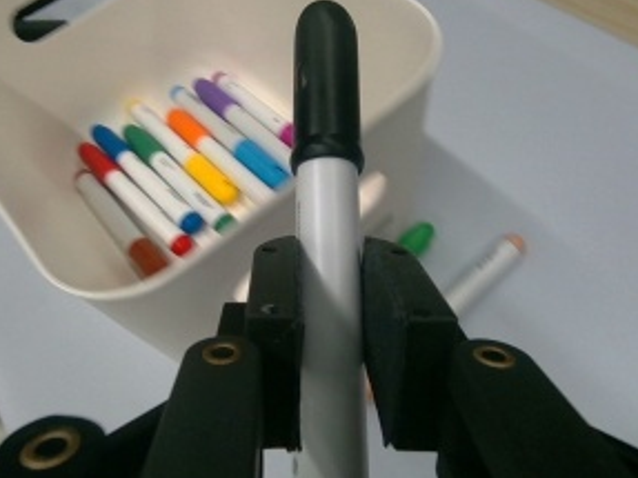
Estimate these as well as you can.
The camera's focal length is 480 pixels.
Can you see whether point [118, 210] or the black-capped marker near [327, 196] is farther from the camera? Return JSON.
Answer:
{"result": "point [118, 210]"}
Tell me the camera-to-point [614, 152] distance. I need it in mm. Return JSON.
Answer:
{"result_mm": 334}
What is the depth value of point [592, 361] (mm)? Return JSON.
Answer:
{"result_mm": 272}
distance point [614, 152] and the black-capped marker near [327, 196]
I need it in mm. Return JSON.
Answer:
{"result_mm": 304}
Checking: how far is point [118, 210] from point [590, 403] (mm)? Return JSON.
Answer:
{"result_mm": 303}
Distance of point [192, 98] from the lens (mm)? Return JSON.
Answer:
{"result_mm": 368}
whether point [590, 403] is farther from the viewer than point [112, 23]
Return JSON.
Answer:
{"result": false}
